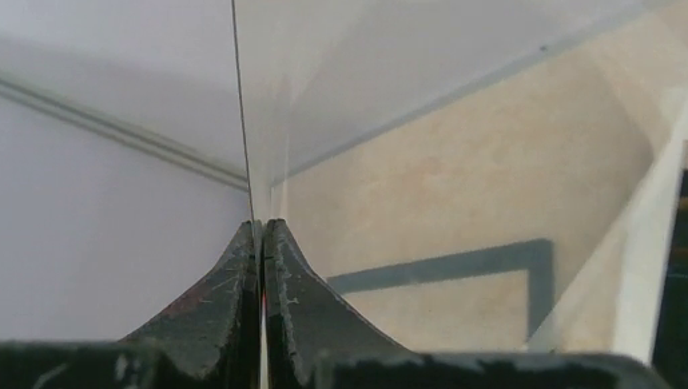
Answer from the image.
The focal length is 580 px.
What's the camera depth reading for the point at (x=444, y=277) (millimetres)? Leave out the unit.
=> 638
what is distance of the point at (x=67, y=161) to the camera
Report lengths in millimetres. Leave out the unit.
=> 946
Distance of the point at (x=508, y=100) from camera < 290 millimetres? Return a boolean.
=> False
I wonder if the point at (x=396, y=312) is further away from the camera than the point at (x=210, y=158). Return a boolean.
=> False
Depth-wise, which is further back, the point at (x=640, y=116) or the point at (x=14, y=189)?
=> point at (x=14, y=189)
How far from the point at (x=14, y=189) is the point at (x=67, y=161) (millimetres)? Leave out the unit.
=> 99
